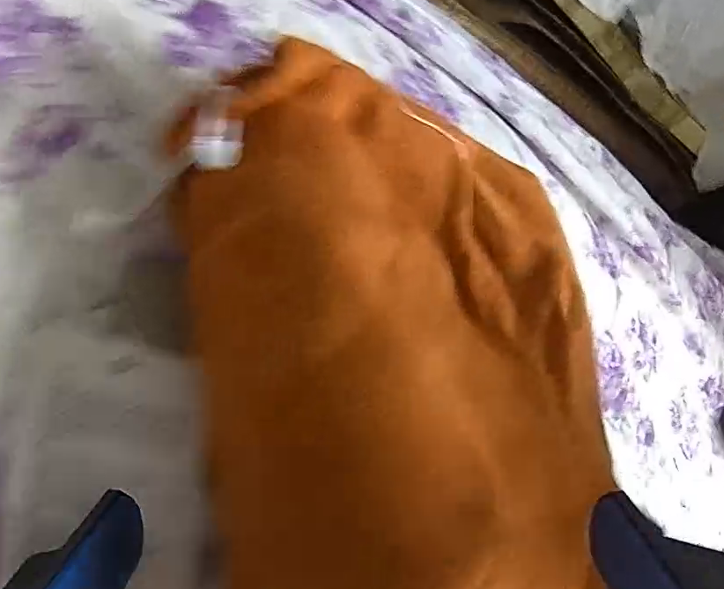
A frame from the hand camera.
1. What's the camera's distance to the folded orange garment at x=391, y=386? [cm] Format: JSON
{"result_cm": 10.4}
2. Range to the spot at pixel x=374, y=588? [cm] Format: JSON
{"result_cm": 8.5}
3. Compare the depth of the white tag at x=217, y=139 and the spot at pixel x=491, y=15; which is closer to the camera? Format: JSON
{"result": "white tag at x=217, y=139"}
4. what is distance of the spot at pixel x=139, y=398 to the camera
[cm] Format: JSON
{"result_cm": 12.1}
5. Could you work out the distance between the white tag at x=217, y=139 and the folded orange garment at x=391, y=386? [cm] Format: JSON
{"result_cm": 7.0}
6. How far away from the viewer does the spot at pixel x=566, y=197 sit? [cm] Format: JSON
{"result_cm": 30.0}
